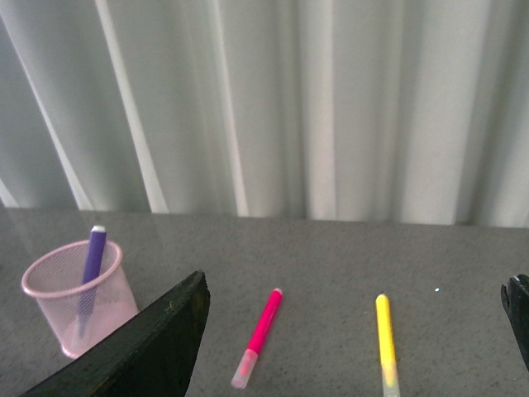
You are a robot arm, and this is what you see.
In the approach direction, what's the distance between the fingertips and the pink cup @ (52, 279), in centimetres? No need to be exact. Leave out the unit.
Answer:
23
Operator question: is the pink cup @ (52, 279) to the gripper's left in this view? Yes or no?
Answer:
Yes.
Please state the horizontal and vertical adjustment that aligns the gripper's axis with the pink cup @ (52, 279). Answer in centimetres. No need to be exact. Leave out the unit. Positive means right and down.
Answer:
(-30, 20)
